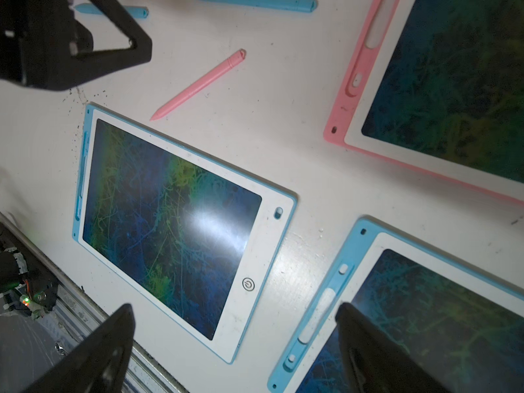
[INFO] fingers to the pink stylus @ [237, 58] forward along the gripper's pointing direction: 0.163 meters
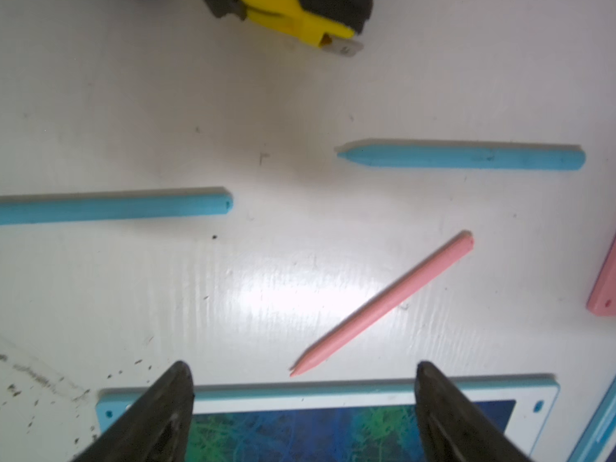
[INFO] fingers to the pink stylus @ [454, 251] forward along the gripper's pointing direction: 0.060 meters
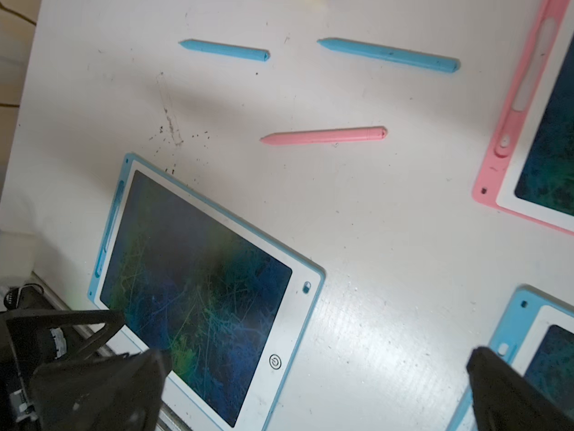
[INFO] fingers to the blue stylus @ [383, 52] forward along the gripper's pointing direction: 0.214 meters
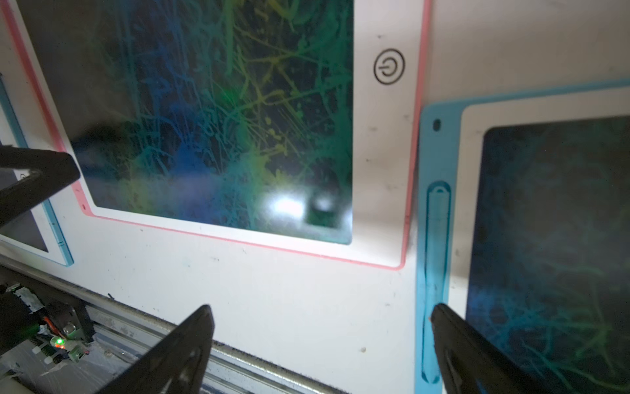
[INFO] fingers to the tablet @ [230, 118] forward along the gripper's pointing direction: 0.069 meters
